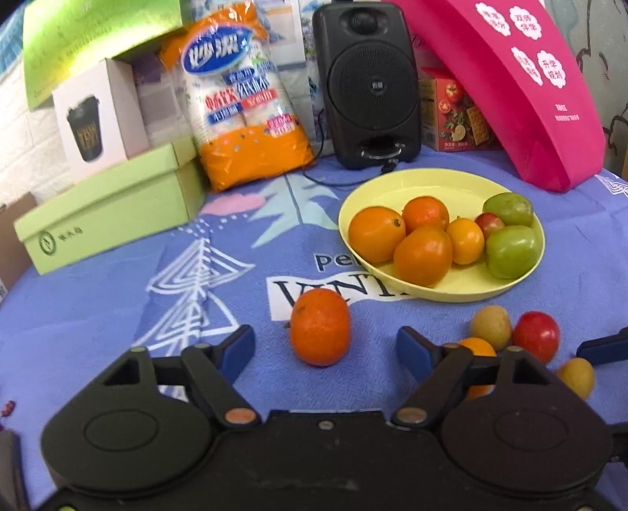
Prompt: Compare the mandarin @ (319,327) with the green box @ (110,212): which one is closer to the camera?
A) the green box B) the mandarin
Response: B

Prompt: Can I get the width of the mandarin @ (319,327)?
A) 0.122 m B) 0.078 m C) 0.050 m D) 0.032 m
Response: D

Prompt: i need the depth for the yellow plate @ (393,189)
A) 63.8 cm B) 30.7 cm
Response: B

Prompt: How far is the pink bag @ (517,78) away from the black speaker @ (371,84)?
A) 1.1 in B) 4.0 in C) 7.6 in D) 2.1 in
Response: C

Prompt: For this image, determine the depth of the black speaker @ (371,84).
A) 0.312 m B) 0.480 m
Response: A

